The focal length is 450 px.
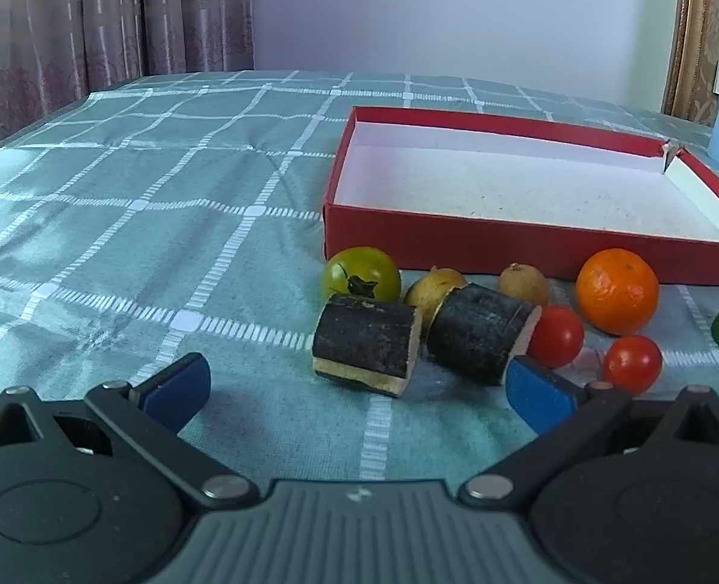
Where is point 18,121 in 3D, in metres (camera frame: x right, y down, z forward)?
(-0.672, -0.314, 0.643)

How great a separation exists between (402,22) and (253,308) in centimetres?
111.5

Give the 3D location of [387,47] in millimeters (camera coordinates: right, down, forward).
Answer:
(77, -662, 1091)

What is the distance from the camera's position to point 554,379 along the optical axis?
0.363ft

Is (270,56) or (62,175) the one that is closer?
(62,175)

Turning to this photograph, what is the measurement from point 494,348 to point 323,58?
1237 millimetres

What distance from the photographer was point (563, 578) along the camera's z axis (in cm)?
4.3

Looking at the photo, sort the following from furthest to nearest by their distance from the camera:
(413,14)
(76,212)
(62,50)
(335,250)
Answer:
(413,14) → (62,50) → (76,212) → (335,250)

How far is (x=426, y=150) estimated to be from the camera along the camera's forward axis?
0.356 m

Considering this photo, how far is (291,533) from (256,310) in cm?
15.0

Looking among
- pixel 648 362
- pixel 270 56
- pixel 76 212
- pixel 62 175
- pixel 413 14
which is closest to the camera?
pixel 648 362

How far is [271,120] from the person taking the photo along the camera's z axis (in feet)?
1.375

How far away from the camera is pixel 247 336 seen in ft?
0.606

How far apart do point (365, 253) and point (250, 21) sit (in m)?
1.310

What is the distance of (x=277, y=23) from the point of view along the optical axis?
114.5 centimetres

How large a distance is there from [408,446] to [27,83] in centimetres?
97.2

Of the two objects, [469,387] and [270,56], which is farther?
[270,56]

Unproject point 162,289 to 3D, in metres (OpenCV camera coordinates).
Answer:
(-0.096, 0.000, 0.205)

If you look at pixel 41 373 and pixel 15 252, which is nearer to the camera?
pixel 41 373

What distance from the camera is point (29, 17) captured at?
0.591 metres

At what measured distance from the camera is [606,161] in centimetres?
35.1

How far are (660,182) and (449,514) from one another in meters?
0.404

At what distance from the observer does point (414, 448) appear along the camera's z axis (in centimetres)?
14.2
